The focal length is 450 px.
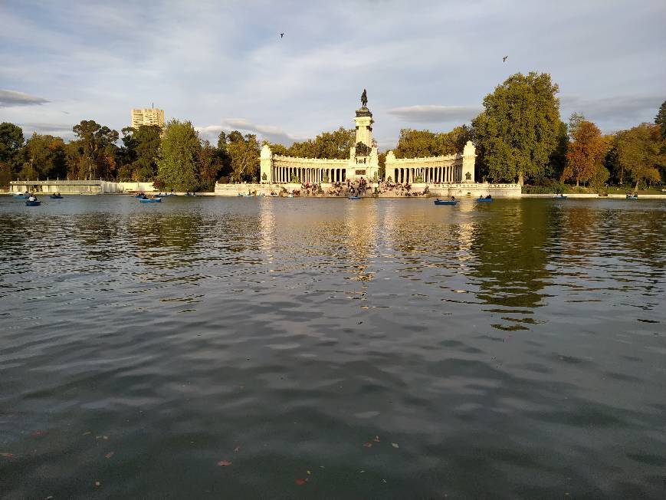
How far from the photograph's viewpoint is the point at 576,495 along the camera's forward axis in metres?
5.43

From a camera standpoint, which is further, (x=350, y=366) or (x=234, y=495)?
(x=350, y=366)

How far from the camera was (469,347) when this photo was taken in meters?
10.4

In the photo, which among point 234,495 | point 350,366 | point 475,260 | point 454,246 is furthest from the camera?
point 454,246

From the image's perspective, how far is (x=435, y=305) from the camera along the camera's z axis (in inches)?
554

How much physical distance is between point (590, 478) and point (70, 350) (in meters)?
10.3

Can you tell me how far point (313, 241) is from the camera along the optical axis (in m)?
29.4

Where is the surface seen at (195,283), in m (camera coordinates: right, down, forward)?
(-5.23, 1.27, 17.32)

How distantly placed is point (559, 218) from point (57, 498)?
168ft

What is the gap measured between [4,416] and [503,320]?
37.1 feet

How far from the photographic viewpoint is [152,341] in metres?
10.9

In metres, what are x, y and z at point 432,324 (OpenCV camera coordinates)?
(2.66, 2.00, 12.12)

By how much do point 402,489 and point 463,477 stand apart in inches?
33.2

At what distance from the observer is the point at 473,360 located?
9.61m

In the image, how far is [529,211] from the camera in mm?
60103

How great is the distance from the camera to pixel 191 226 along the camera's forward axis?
40668 millimetres

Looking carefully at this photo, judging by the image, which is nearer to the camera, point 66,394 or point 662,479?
point 662,479

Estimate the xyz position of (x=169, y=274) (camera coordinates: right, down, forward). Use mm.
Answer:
(-6860, 1018, 19100)

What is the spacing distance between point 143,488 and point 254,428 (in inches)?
69.2

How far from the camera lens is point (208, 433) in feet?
22.2

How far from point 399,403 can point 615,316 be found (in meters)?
8.80

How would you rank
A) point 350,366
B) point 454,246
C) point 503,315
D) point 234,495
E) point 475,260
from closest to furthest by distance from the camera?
point 234,495 → point 350,366 → point 503,315 → point 475,260 → point 454,246

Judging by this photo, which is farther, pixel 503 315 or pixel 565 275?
pixel 565 275
